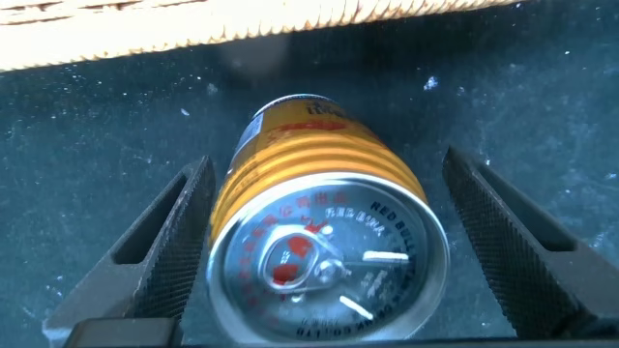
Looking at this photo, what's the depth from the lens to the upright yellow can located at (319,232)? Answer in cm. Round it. 7 centimetres
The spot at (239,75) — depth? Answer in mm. 140 millimetres
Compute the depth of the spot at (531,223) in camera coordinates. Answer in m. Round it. 0.08 metres
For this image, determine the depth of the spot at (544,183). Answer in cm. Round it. 17 centimetres
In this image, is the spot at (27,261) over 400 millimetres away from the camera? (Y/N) N
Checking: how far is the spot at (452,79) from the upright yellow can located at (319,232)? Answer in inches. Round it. 5 inches
